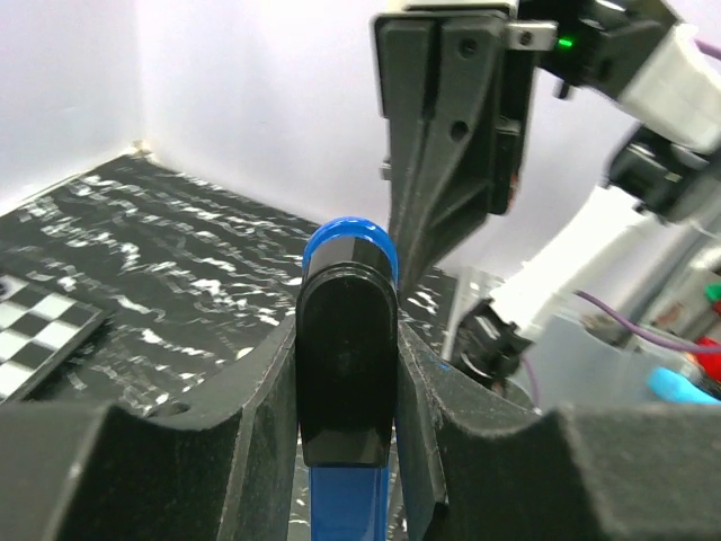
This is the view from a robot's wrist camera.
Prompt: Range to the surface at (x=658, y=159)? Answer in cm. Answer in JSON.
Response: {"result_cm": 44.6}

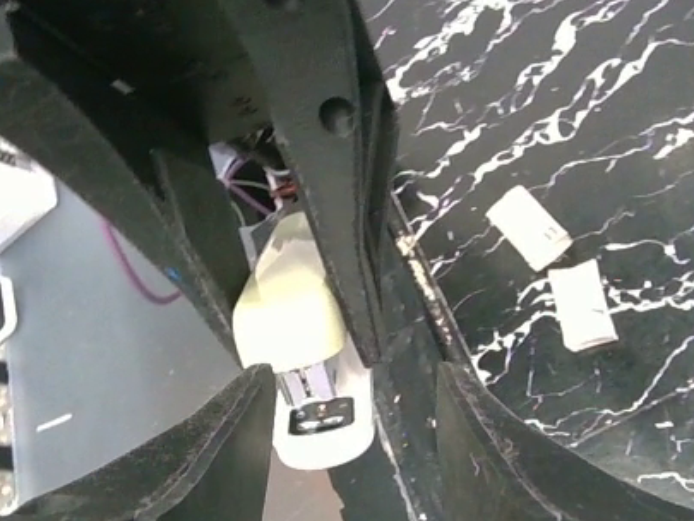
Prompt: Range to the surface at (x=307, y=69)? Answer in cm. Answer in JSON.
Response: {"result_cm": 13.9}

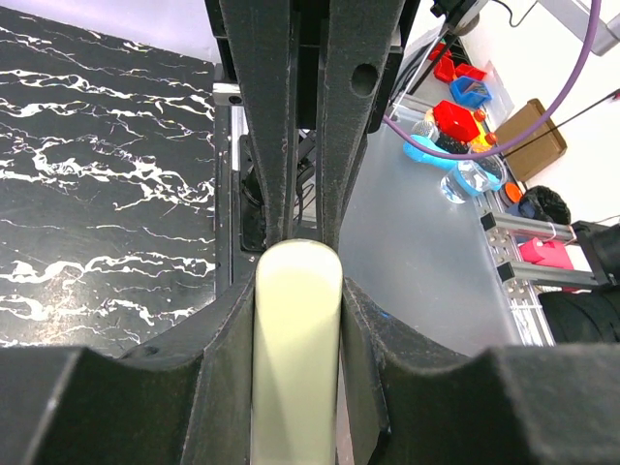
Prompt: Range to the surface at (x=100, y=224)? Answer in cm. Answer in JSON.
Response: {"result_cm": 44.4}

